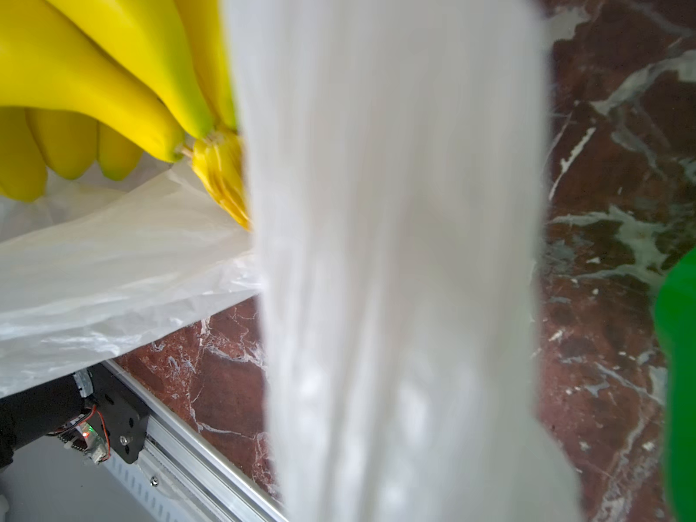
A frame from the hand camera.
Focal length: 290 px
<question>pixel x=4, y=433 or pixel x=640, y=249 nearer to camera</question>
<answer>Pixel x=640, y=249 is nearer the lens.</answer>
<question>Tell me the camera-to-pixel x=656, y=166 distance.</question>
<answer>I'd say 12cm.</answer>
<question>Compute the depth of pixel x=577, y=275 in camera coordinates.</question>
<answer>Roughly 14cm from the viewpoint.</answer>
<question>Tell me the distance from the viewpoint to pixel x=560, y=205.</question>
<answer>Approximately 14cm.</answer>
